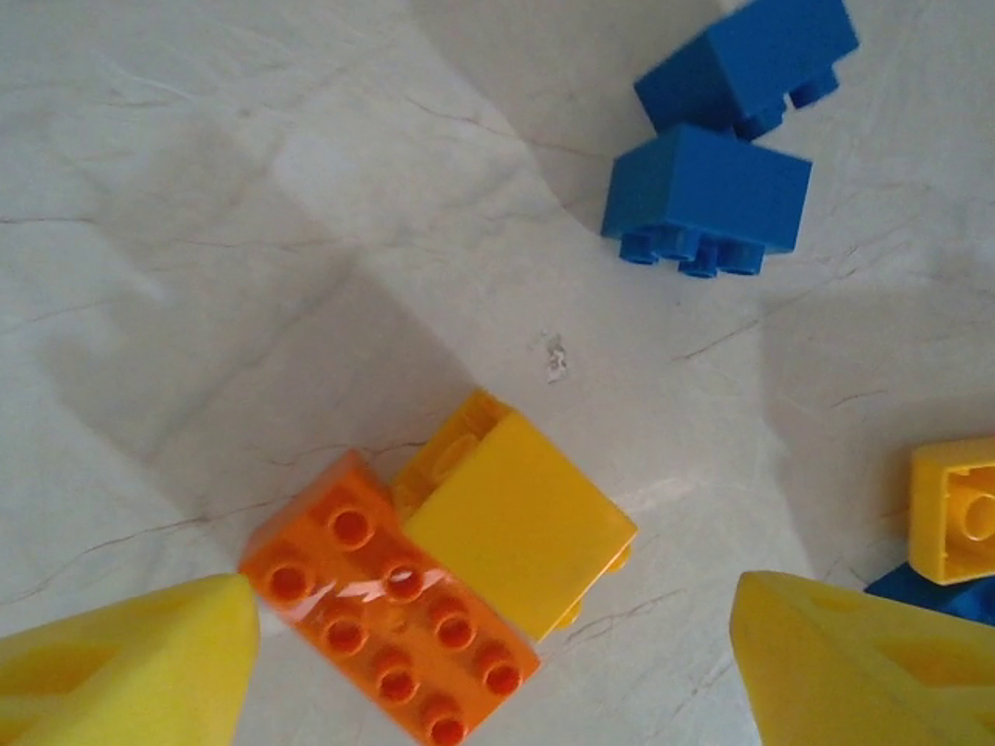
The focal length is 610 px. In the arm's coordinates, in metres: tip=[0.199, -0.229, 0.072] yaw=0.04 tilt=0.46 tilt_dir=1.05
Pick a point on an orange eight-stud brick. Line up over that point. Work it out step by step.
Orange eight-stud brick: at (389, 645)
Where the gripper would land: (459, 550)
Error right in the image ≈ -0.012 m
Error up in the image ≈ -0.025 m
Image right, in the arm's axes = (cos(yaw), sin(yaw)) = (cos(0.04), sin(0.04)) = (0.999, 0.040)
Image up, in the arm's axes = (-sin(yaw), cos(yaw)) = (-0.040, 0.999)
Move = error right × image right + error up × image up = -0.012 × (0.999, 0.040) + (-0.025) × (-0.040, 0.999) = (-0.011, -0.025) m
Goal = tip + move = (0.199, -0.229) + (-0.011, -0.025) = (0.188, -0.254) m
Length of the move = √((-0.011)² + (-0.025)²) = 0.027 m
Lined up before the move (within 0.02 m)? 0.027 ≥ 0.02, so no
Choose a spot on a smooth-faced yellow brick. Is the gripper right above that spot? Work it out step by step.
Smooth-faced yellow brick: at (513, 530)
Where the gripper would land: (459, 550)
Error right in the image ≈ 0.011 m
Error up in the image ≈ 0.003 m
Image right, in the arm's axes = (cos(yaw), sin(yaw)) = (cos(0.04), sin(0.04)) = (0.999, 0.040)
Image up, in the arm's axes = (-sin(yaw), cos(yaw)) = (-0.040, 0.999)
Move = error right × image right + error up × image up = 0.011 × (0.999, 0.040) + 0.003 × (-0.040, 0.999) = (0.011, 0.003) m
Goal = tip + move = (0.199, -0.229) + (0.011, 0.003) = (0.210, -0.226) m
Length of the move = √(0.011² + 0.003²) = 0.011 m
Lined up (within 0.02 m)? 0.011 < 0.02, so yes
